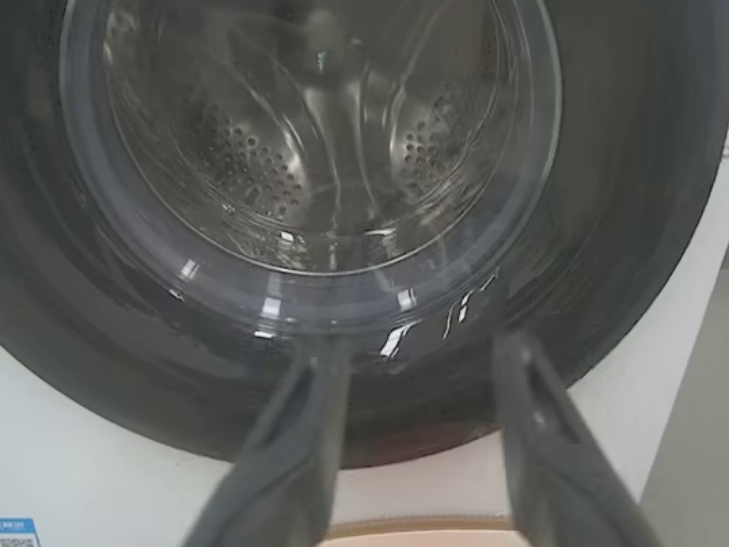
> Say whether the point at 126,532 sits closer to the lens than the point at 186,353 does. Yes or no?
No.
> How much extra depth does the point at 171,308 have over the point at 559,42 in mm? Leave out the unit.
87
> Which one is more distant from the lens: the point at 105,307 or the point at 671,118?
point at 105,307
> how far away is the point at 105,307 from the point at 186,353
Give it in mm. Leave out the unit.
60
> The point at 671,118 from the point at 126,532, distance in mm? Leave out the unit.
522
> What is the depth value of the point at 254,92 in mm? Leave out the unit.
439
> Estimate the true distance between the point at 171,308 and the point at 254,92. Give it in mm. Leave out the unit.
156
